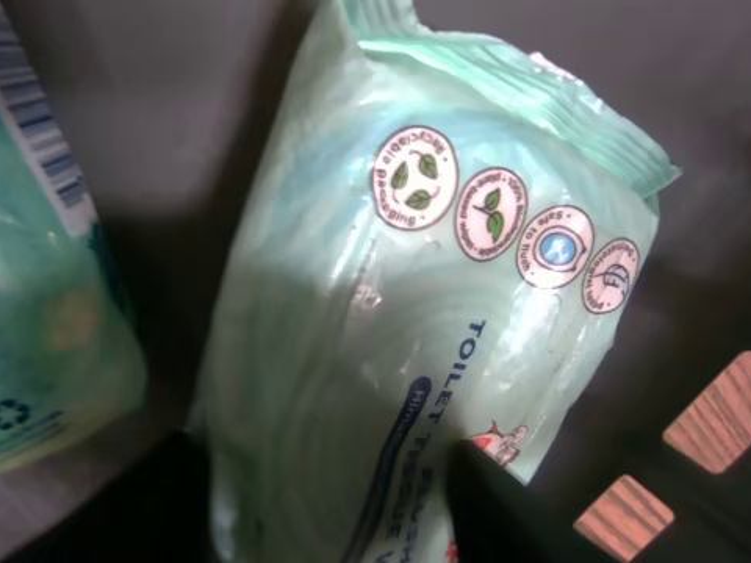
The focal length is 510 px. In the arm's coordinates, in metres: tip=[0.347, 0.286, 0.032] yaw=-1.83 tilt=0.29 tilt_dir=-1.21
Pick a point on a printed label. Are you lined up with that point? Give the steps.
Printed label: at (413, 174)
Going straight down, the gripper lands at: (319, 462)
Gap right in the picture ≈ 0.012 m
Gap up in the picture ≈ 0.054 m
Picture right, in the arm's axes = (cos(yaw), sin(yaw)) = (cos(-1.83), sin(-1.83)) = (-0.256, -0.967)
Picture up, in the arm's axes = (-sin(yaw), cos(yaw)) = (0.967, -0.256)
Move = gap right × picture right + gap up × picture up = 0.012 × (-0.256, -0.967) + 0.054 × (0.967, -0.256) = (0.049, -0.025) m
Goal = tip + move = (0.347, 0.286) + (0.049, -0.025) = (0.396, 0.261) m
Length of the move = √(0.049² + (-0.025)²) = 0.055 m
Lined up (within 0.02 m)? 0.055 ≥ 0.02, so no
